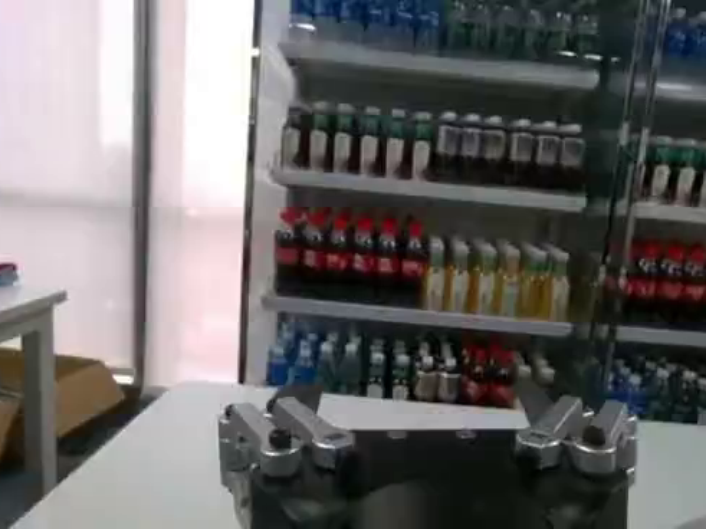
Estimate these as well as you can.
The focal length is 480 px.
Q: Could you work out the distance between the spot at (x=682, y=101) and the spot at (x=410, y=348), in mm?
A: Going straight from the spot at (x=682, y=101) to the spot at (x=410, y=348) covers 1098 mm.
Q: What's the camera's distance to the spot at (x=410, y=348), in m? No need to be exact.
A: Seen from the camera, the spot at (x=410, y=348) lies at a depth of 1.50 m.
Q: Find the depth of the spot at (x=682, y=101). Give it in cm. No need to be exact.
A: The distance between the lens and the spot at (x=682, y=101) is 131 cm.
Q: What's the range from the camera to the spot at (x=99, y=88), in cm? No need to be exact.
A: Looking through the camera, the spot at (x=99, y=88) is about 197 cm away.
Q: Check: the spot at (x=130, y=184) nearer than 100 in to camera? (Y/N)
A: Y
